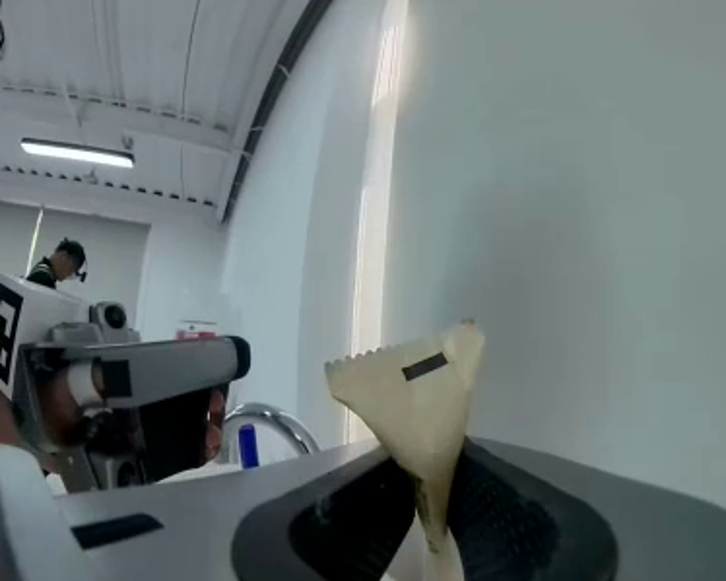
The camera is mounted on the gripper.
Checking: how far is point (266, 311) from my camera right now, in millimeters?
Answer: Point (266, 311) sits about 851 millimeters away.
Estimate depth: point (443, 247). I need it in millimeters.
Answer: Somewhere near 485 millimeters.
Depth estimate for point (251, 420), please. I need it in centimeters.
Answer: That's 32.1 centimeters.
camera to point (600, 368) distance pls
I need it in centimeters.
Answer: Close to 24.5 centimeters.
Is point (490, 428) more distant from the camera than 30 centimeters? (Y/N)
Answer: Y.
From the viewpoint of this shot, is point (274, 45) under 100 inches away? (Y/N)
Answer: Y.
